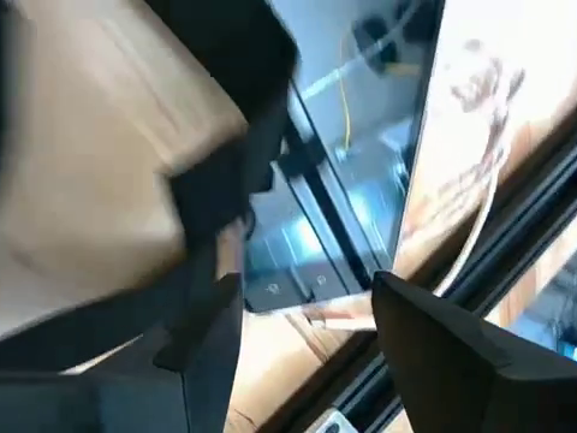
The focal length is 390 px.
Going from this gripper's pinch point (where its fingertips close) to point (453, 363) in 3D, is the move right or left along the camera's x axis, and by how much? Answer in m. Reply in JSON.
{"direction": "right", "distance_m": 0.024}

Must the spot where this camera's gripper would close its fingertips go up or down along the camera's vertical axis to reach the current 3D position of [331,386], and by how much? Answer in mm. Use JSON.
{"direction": "down", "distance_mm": 73}

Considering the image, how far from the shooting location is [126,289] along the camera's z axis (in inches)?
5.17

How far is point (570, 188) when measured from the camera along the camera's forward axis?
292mm

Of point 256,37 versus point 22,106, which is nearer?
point 22,106

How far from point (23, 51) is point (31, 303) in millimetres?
73

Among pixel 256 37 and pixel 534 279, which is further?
pixel 534 279

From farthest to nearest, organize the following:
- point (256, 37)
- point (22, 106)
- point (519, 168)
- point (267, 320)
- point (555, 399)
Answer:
1. point (519, 168)
2. point (267, 320)
3. point (256, 37)
4. point (22, 106)
5. point (555, 399)

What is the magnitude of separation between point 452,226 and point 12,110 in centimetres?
23.0

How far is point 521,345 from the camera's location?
0.065 meters

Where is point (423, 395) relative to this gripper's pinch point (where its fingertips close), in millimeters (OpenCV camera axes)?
(22, 17, -30)

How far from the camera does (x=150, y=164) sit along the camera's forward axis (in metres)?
0.121

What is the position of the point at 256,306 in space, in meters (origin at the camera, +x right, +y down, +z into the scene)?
(-0.013, 0.037, 0.159)

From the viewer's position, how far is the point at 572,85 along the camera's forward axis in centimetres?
26.4

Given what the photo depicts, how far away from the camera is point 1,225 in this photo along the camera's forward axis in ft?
0.337

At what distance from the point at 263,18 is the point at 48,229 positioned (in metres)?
0.091

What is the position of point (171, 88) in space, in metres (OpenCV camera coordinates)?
(-0.036, -0.039, 0.116)

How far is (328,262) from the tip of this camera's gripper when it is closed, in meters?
0.059

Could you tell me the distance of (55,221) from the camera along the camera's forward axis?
0.111 m

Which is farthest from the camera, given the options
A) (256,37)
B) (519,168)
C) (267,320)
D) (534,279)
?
(534,279)

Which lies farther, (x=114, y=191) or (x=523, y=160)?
(x=523, y=160)

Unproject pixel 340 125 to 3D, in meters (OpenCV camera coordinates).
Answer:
(0.019, -0.034, 0.145)

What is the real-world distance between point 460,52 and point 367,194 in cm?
8.8

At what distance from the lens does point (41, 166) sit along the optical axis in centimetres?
10.3

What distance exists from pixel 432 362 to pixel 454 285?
18.8cm

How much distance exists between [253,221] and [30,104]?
79mm

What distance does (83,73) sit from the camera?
0.332 feet
